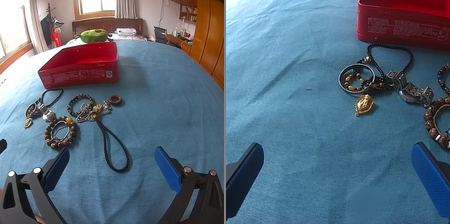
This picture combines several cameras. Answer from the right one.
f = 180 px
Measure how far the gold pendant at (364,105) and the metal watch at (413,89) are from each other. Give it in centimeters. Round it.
Roughly 7 cm in a straight line.
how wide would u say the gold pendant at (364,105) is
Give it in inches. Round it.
roughly 1 in
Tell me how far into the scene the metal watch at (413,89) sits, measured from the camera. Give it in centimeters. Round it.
22 cm from the camera.
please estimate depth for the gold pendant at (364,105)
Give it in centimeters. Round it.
Roughly 21 cm from the viewpoint.
